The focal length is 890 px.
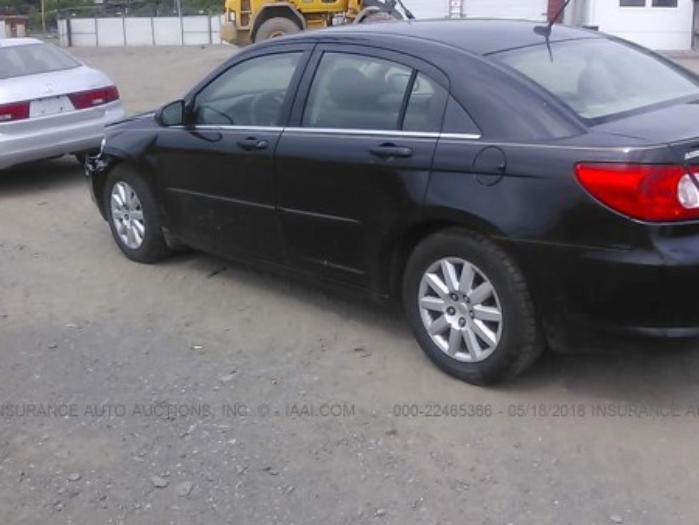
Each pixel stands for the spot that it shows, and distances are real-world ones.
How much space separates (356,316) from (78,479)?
1914 mm

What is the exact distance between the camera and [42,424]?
13.2ft

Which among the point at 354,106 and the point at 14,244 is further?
the point at 14,244

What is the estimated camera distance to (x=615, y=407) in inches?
152

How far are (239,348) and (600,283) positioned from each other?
2.00m

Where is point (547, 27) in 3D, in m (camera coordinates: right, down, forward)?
(1.06, -1.26, 4.71)

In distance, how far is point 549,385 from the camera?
4.07 metres

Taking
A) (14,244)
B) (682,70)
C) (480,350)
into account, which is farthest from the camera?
(14,244)

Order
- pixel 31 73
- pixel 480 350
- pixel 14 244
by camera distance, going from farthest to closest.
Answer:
pixel 31 73 → pixel 14 244 → pixel 480 350

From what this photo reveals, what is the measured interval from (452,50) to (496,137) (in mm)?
610

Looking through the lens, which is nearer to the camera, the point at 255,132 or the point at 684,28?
the point at 255,132

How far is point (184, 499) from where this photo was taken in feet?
11.1

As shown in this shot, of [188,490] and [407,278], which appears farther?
[407,278]

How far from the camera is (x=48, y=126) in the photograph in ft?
27.8

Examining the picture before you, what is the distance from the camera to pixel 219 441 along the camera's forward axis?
12.4 ft

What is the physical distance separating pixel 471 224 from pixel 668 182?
0.86 m

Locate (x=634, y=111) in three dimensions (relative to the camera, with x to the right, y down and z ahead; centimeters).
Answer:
(129, -68, 397)

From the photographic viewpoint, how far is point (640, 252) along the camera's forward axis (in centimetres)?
342

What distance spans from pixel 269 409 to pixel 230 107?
1.99 m

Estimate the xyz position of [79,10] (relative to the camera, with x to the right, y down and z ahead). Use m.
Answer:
(-17.91, -16.79, 59.35)

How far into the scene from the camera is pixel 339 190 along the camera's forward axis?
4.43 metres

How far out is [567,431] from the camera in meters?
3.71

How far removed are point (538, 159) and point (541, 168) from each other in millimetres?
47
